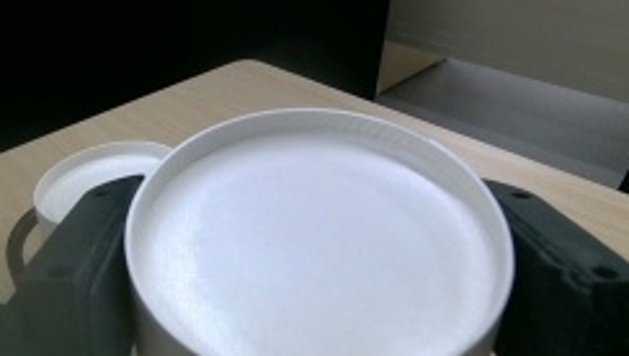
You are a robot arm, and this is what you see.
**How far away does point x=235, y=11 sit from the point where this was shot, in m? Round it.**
It's 1.10 meters away.

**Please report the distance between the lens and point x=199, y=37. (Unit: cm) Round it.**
I'd say 106 centimeters.

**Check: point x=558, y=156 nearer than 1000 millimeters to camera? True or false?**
false

